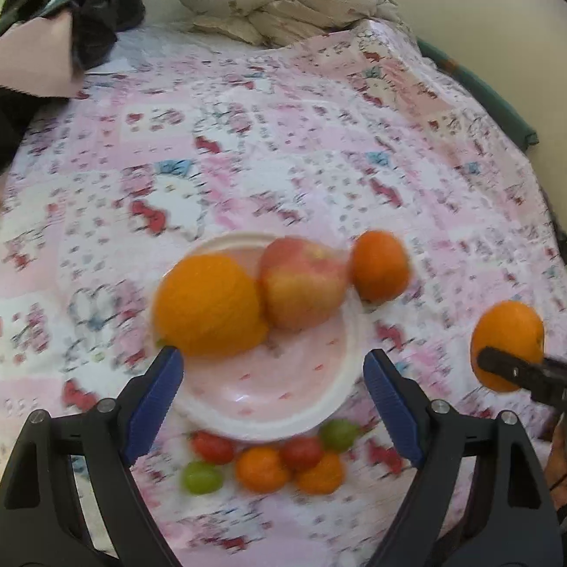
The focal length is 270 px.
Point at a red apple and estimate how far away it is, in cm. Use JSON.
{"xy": [303, 278], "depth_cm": 20.5}
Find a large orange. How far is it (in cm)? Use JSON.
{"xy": [380, 272], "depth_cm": 26.1}
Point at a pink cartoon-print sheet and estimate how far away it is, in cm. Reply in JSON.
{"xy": [327, 138], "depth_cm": 40.1}
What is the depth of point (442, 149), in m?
0.490
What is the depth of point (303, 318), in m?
0.214
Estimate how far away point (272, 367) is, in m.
0.240
